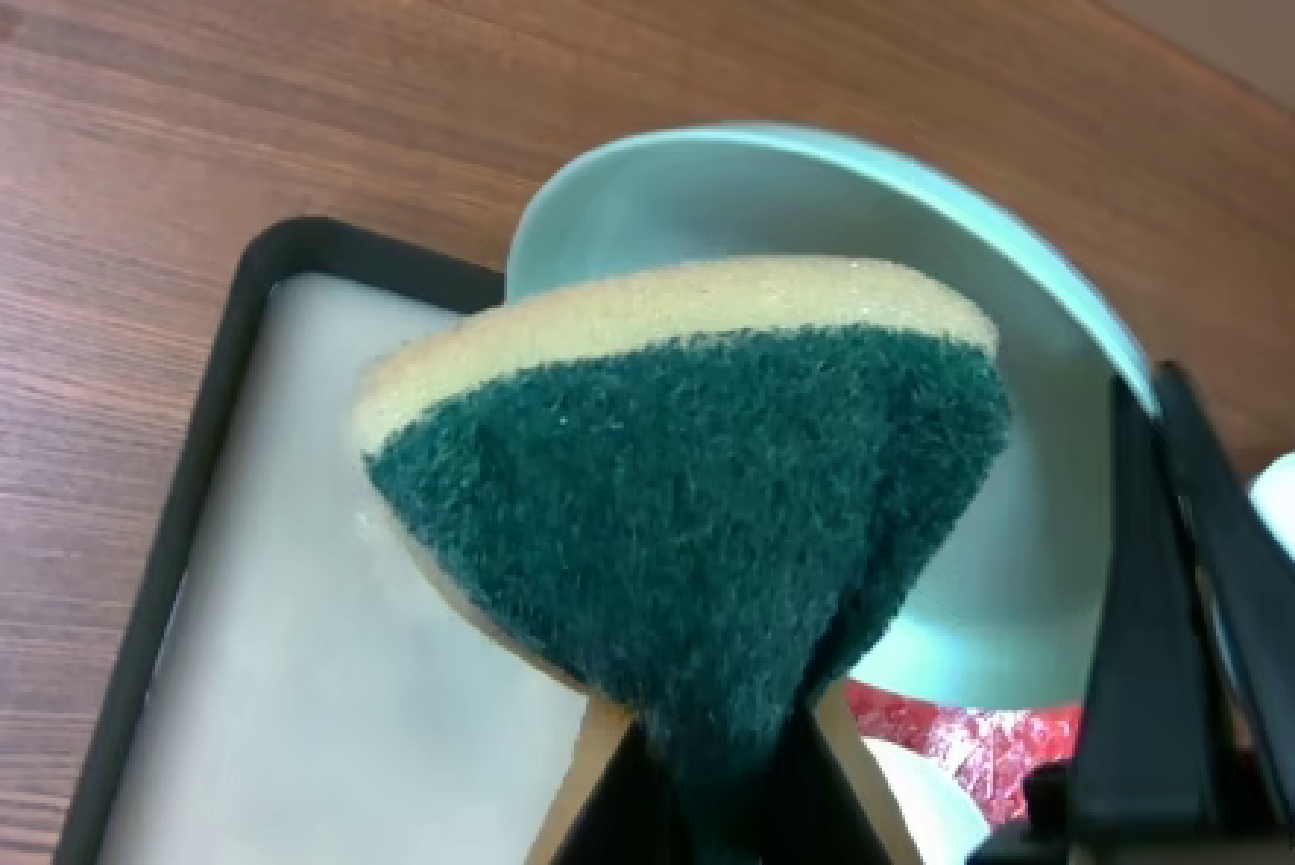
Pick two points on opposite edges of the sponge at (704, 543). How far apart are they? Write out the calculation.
Actual size: about 4.6 cm
Edge pixels: (549, 665), (985, 323)
Size in the image = sqrt((985 - 549)^2 + (665 - 323)^2) = 554 px
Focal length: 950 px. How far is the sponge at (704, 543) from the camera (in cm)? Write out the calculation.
Distance from the camera = focal length * actual size / size in the image = 950 * 4.6 / 554 = 7.9 cm
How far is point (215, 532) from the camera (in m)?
0.329
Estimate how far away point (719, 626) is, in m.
0.078
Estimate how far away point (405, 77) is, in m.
0.390
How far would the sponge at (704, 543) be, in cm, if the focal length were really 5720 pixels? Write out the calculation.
Distance from the camera = focal length * actual size / size in the image = 5720 * 4.6 / 554 = 47.5 cm
